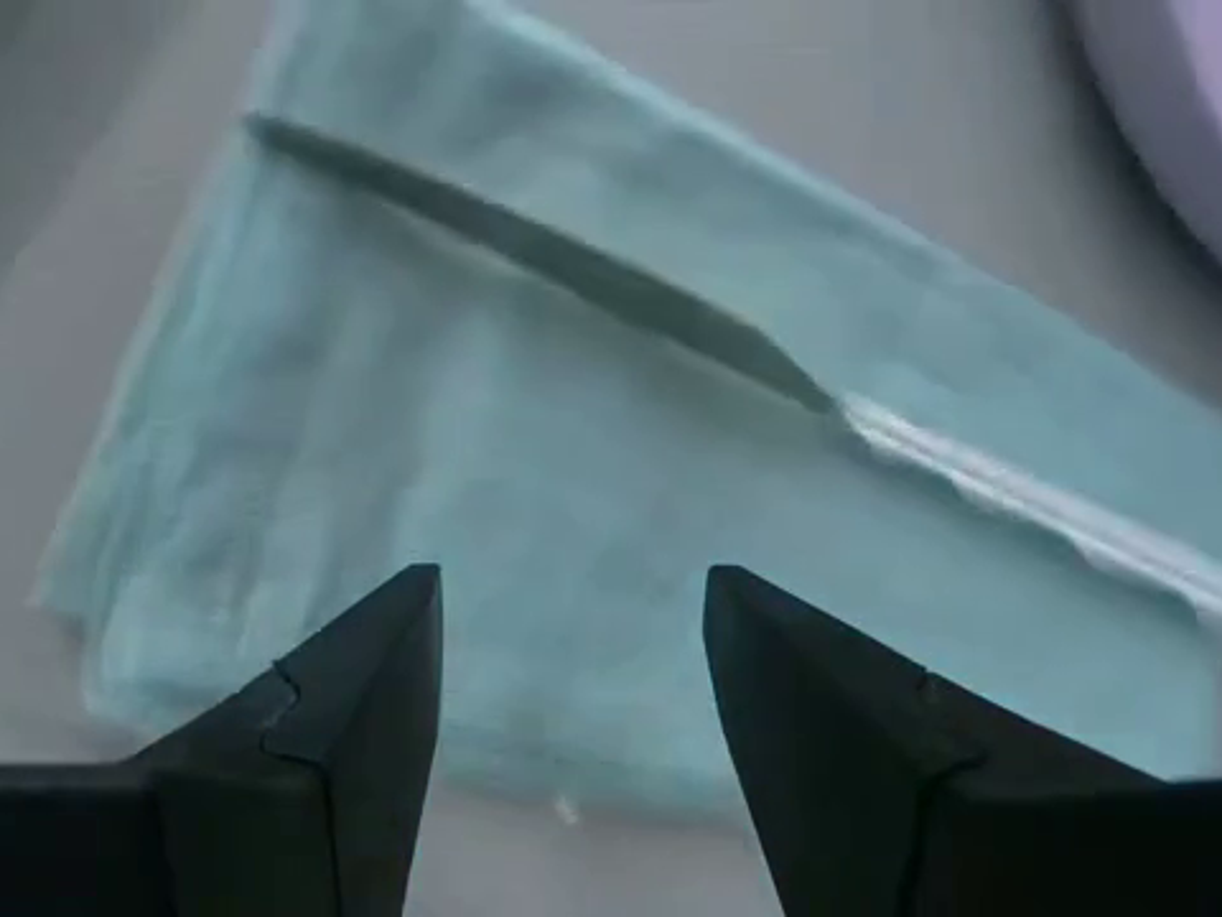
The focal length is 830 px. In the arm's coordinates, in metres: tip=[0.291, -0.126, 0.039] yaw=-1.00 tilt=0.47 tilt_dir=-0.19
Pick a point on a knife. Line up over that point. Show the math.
Knife: pixel (709, 317)
Where the gripper would land: (511, 577)
Offset right in the image ≈ 0.037 m
Offset up in the image ≈ 0.045 m
Image right, in the arm's axes = (cos(yaw), sin(yaw)) = (cos(-1.00), sin(-1.00)) = (0.540, -0.841)
Image up, in the arm's axes = (-sin(yaw), cos(yaw)) = (0.841, 0.540)
Move = offset right * image right + offset up * image up = 0.037 * (0.540, -0.841) + 0.045 * (0.841, 0.540) = (0.058, -0.007) m
Goal = tip + move = (0.291, -0.126) + (0.058, -0.007) = (0.349, -0.133) m
Length of the move = sqrt(0.058^2 + (-0.007)^2) = 0.058 m
Already lined up (within 0.02 m)? 0.058 >= 0.02, so no
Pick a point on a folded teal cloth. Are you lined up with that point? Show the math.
Folded teal cloth: pixel (530, 459)
Where the gripper would land: (511, 577)
Offset right in the image ≈ 0.004 m
Offset up in the image ≈ 0.020 m
Image right, in the arm's axes = (cos(yaw), sin(yaw)) = (cos(-1.00), sin(-1.00)) = (0.540, -0.841)
Image up, in the arm's axes = (-sin(yaw), cos(yaw)) = (0.841, 0.540)
Move = offset right * image right + offset up * image up = 0.004 * (0.540, -0.841) + 0.020 * (0.841, 0.540) = (0.019, 0.007) m
Goal = tip + move = (0.291, -0.126) + (0.019, 0.007) = (0.310, -0.119) m
Length of the move = sqrt(0.019^2 + 0.007^2) = 0.02025 m
Lined up (within 0.02 m)? 0.02025 >= 0.02, so no
